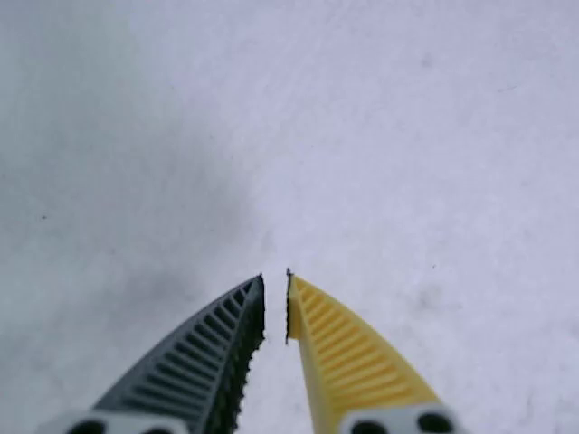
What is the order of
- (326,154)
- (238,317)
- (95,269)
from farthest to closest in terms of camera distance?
(326,154) → (95,269) → (238,317)

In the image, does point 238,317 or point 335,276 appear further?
point 335,276

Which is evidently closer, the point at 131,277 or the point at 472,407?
the point at 131,277

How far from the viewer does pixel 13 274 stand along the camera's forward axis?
0.444ft

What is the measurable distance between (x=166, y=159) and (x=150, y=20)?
53mm

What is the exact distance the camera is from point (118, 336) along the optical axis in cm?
14.0

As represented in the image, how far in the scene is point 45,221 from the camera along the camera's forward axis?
139mm

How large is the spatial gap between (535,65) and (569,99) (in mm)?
23

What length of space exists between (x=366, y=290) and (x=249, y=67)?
0.322ft

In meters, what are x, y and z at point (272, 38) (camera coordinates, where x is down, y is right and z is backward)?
(-0.071, -0.007, -0.162)

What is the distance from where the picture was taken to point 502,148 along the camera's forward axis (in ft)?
0.588

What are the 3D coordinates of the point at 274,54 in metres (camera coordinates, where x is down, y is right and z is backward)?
(-0.064, -0.006, -0.162)

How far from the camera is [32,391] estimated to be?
13.3 centimetres

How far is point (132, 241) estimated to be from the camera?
0.472 ft

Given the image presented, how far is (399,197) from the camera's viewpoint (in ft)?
0.547

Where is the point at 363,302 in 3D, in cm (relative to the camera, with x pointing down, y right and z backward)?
(3.3, 2.9, -15.9)

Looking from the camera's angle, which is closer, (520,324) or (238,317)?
(238,317)

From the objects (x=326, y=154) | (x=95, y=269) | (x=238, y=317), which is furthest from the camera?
(x=326, y=154)

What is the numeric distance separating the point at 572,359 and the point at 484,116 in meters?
0.112

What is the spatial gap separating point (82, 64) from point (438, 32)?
0.144m

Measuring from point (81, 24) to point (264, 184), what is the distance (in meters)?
0.087

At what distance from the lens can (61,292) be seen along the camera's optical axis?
0.138m

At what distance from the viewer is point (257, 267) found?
0.152 m
